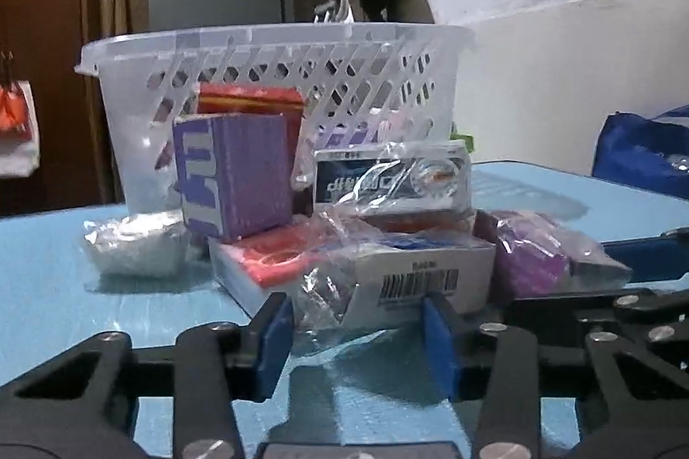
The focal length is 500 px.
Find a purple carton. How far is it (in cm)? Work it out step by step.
Location: (233, 163)
Endpoints: (227, 114), (242, 237)
Size in the image = √((242 − 227)² + (237 − 114)²) = 124 px
Physical size ≈ 5.4 cm
Depth = focal length × physical size ÷ size in the image = 500 × 5.4 ÷ 124 = 21.8 cm
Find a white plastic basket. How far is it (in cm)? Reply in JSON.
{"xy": [372, 81], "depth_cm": 34.0}
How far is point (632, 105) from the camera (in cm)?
78.5
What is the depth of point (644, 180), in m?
0.617
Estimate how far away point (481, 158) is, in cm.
125.0
